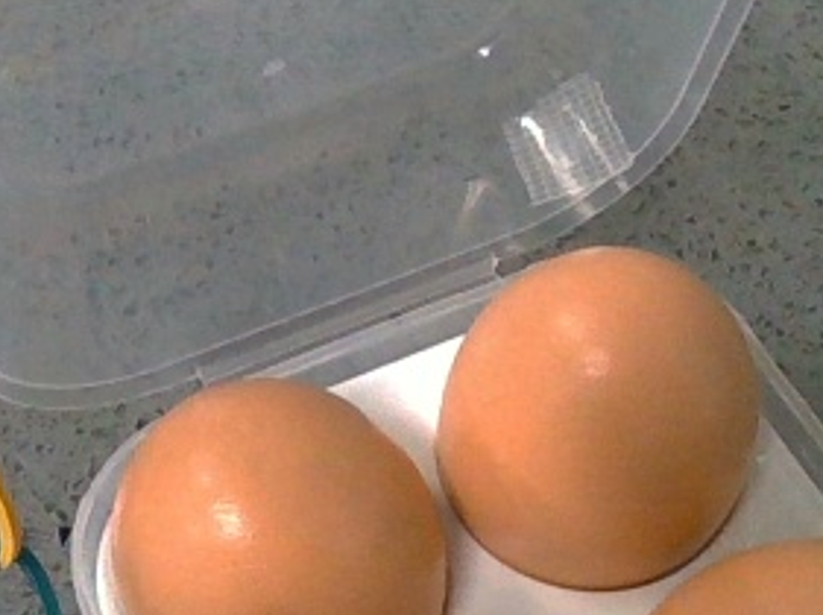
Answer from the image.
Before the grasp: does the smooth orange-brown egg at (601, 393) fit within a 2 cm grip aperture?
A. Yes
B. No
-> B
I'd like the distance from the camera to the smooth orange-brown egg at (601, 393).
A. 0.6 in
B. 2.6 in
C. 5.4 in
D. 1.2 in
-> C
